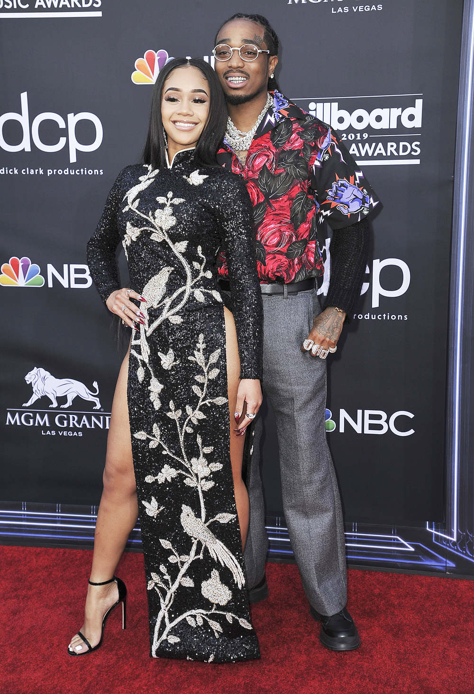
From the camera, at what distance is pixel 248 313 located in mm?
1615

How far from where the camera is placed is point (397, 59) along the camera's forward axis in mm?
2143

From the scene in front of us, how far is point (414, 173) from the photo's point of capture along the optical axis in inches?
87.4

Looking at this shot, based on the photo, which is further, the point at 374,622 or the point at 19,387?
the point at 19,387

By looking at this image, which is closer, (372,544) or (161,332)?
(161,332)

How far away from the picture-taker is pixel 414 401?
7.81 feet

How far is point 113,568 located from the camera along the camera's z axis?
184cm

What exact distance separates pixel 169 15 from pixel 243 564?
6.45 feet

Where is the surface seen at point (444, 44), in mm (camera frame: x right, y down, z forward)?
(726, -1057, 2104)

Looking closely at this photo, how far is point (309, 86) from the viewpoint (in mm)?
2229

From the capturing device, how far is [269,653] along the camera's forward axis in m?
1.86

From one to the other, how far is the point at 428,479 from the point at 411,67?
1560 millimetres

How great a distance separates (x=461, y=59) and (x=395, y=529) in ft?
5.90

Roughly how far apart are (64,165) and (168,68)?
3.08 ft

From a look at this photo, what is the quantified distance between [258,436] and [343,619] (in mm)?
631

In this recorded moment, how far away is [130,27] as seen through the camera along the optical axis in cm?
229

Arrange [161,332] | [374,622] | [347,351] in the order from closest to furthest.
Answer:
[161,332], [374,622], [347,351]

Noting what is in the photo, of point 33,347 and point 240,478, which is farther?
point 33,347

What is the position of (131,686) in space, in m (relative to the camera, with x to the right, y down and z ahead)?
(-0.30, 0.97, 1.72)

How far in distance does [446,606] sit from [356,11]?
83.8 inches

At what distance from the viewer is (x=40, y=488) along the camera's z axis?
2703mm

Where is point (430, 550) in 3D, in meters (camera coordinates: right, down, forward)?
(0.78, 0.82, 2.42)

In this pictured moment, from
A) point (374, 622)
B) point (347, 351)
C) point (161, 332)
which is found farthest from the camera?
point (347, 351)
